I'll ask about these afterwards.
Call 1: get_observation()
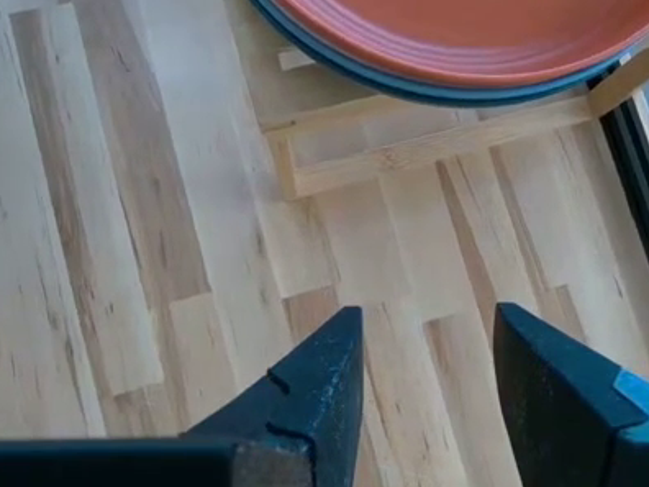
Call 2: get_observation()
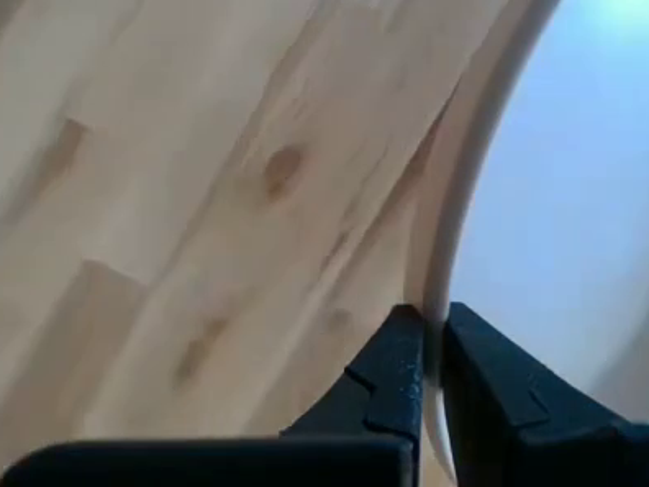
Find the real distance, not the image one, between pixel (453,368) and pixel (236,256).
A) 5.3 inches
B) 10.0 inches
B)
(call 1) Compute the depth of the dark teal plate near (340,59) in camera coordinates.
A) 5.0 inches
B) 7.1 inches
B)
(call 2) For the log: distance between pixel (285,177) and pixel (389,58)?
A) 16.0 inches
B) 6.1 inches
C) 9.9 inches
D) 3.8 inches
D)
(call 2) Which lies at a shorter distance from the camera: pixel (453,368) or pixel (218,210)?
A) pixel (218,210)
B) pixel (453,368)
B)
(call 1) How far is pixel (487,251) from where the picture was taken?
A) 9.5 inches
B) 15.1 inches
B)
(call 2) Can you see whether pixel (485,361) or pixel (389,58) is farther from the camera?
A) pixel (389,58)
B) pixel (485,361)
A)
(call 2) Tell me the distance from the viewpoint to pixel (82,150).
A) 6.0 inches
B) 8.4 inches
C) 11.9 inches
C)
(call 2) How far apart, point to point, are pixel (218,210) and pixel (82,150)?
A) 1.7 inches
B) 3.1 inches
B)
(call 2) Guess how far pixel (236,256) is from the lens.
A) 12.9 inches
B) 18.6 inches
A)
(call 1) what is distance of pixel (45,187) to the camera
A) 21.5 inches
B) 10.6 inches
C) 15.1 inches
C)
